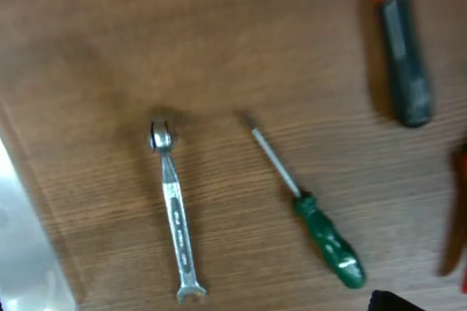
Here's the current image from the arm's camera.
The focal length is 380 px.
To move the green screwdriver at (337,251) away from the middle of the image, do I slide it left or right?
right
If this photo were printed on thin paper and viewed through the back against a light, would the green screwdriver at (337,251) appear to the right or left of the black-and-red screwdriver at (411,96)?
right
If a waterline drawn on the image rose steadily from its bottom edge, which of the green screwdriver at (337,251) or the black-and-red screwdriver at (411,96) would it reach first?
the green screwdriver
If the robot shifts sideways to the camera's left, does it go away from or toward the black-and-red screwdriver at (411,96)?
away from
